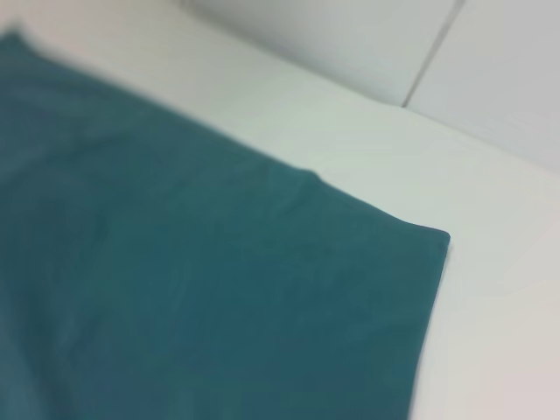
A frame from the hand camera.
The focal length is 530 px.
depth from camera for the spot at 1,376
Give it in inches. 12.3
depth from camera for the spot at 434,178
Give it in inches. 26.3
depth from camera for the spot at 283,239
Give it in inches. 19.0
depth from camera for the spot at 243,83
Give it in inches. 27.9
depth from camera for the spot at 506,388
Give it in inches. 16.5
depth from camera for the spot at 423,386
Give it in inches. 15.7
